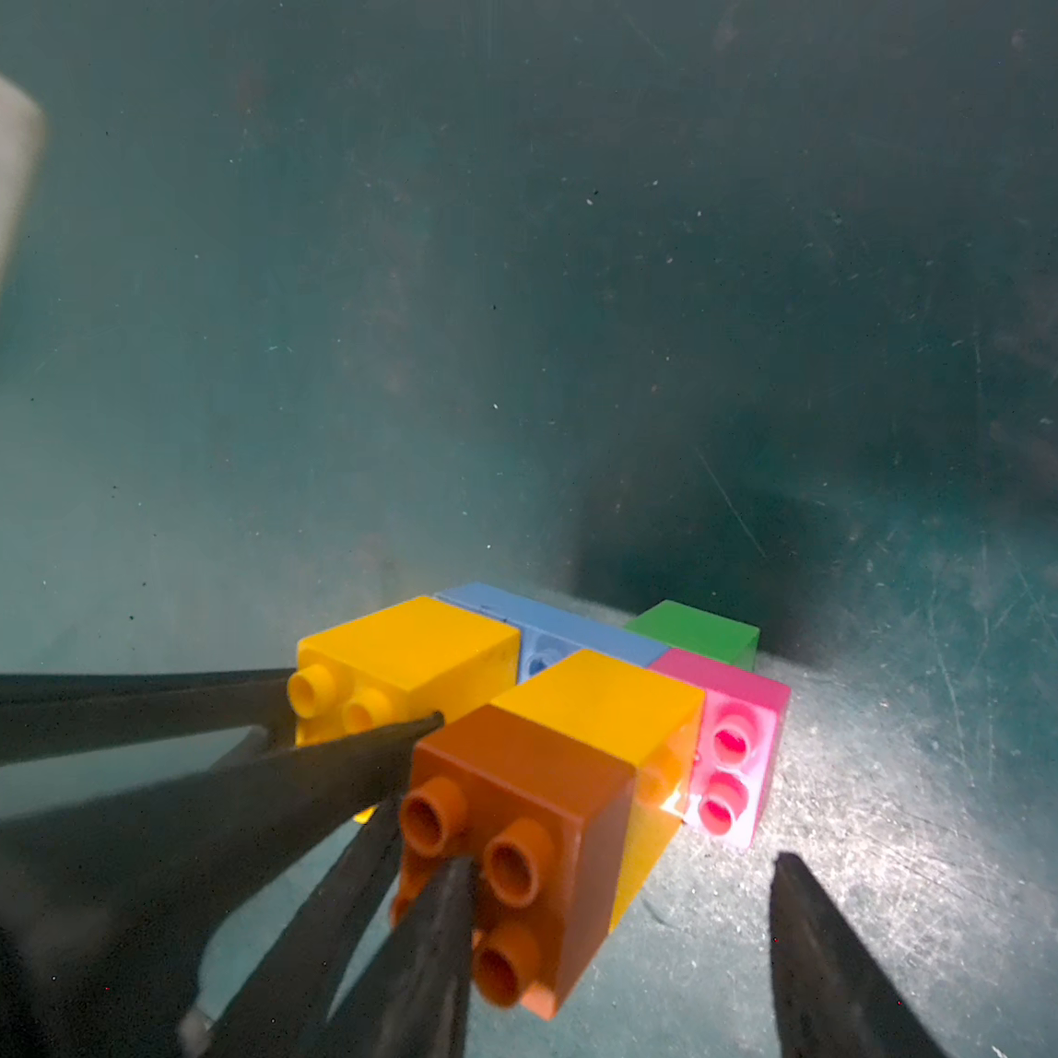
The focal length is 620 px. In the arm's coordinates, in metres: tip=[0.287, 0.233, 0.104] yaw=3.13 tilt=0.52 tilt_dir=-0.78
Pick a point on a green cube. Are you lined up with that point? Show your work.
Green cube: pixel (712, 631)
Spot straight below the gripper: (606, 898)
Gap right in the image: about -0.001 m
Gap up in the image: about 0.022 m
Image right, in the arm's axes = (cos(yaw), sin(yaw)) = (cos(3.13), sin(3.13)) = (-1.000, 0.012)
Image up, in the arm's axes = (-sin(yaw), cos(yaw)) = (-0.012, -1.000)
Move = gap right * image right + gap up * image up = -0.001 * (-1.000, 0.012) + 0.022 * (-0.012, -1.000) = (0.001, -0.022) m
New position = tip + move = (0.287, 0.233) + (0.001, -0.022) = (0.288, 0.211) m
Distance to move = sqrt(0.001^2 + (-0.022)^2) = 0.022 m
Lined up (within 0.02 m)? 0.022 >= 0.02, so no
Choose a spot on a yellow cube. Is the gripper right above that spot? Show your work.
Yellow cube: pixel (417, 658)
Spot straight below the gripper: (606, 898)
Gap right in the image: about -0.047 m
Gap up in the image: about 0.026 m
Image right, in the arm's axes = (cos(yaw), sin(yaw)) = (cos(3.13), sin(3.13)) = (-1.000, 0.012)
Image up, in the arm's axes = (-sin(yaw), cos(yaw)) = (-0.012, -1.000)
Move = gap right * image right + gap up * image up = -0.047 * (-1.000, 0.012) + 0.026 * (-0.012, -1.000) = (0.047, -0.027) m
New position = tip + move = (0.287, 0.233) + (0.047, -0.027) = (0.334, 0.206) m
Distance to move = sqrt(0.047^2 + (-0.027)^2) = 0.054 m
Lined up (within 0.02 m)? 0.054 >= 0.02, so no
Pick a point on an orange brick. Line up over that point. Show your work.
Orange brick: pixel (522, 800)
Spot straight below the gripper: (606, 898)
Gap right in the image: about -0.007 m
Gap up in the image: about 0.020 m
Image right, in the arm's axes = (cos(yaw), sin(yaw)) = (cos(3.13), sin(3.13)) = (-1.000, 0.012)
Image up, in the arm's axes = (-sin(yaw), cos(yaw)) = (-0.012, -1.000)
Move = gap right * image right + gap up * image up = -0.007 * (-1.000, 0.012) + 0.020 * (-0.012, -1.000) = (0.007, -0.020) m
New position = tip + move = (0.287, 0.233) + (0.007, -0.020) = (0.294, 0.213) m
Distance to move = sqrt(0.007^2 + (-0.020)^2) = 0.021 m
Lined up to begin with (within 0.02 m)? 0.021 >= 0.02, so no
